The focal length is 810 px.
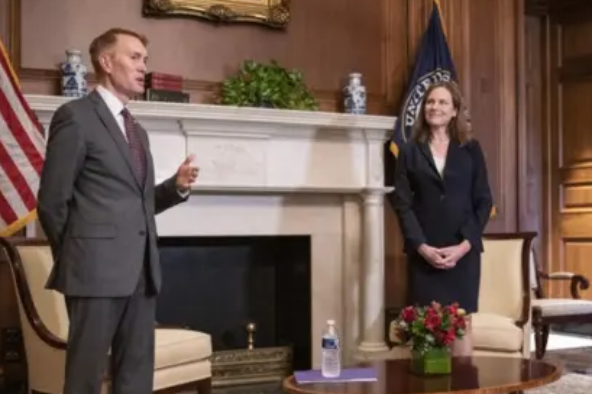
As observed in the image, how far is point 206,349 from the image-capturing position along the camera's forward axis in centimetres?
369

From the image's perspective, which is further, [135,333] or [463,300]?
[463,300]

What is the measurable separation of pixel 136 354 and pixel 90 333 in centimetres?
24

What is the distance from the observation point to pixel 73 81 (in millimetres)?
4542

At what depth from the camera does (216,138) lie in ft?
16.1

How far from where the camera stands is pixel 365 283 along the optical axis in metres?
5.29

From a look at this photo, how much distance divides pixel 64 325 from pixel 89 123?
1.29m

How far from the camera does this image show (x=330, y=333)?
9.51 feet

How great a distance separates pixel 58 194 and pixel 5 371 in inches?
84.6

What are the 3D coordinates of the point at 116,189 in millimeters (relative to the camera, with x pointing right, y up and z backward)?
(-621, 27, -2800)

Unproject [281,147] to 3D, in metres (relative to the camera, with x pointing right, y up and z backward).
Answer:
(-0.09, 0.32, -5.14)

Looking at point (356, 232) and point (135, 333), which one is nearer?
point (135, 333)

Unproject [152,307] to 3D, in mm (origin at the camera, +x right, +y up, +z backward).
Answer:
(-530, -410, -2974)

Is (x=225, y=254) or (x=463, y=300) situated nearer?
(x=463, y=300)

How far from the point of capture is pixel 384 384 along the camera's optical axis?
102 inches

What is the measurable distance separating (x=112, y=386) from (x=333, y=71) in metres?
3.16

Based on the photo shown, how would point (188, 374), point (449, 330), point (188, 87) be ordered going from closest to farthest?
point (449, 330) < point (188, 374) < point (188, 87)

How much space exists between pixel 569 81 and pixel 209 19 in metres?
4.29

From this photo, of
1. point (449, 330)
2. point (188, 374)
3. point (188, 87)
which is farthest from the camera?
point (188, 87)

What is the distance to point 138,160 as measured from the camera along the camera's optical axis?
2917mm

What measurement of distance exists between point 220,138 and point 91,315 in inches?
91.4

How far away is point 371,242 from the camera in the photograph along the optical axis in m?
5.29

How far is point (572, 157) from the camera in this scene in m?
7.89
